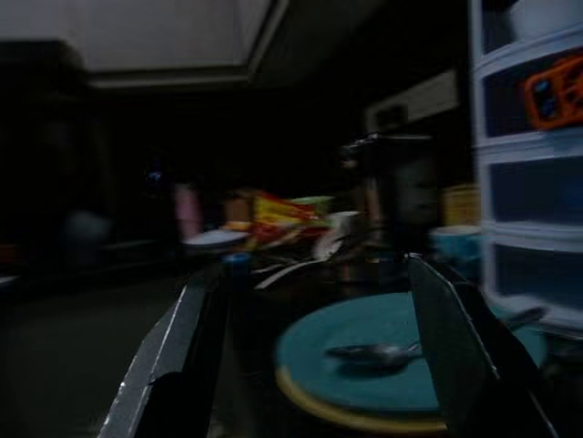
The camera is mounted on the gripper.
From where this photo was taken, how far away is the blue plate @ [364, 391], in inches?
Its depth is about 10.2 in.
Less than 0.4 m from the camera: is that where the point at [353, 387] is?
yes
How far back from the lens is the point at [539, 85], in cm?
Roughly 38.3 cm.
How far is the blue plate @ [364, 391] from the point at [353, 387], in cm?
They're about 0.9 cm apart.
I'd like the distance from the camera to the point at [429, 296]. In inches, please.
Looks like 3.6 in.
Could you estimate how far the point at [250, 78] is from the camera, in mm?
About 1274 mm from the camera.
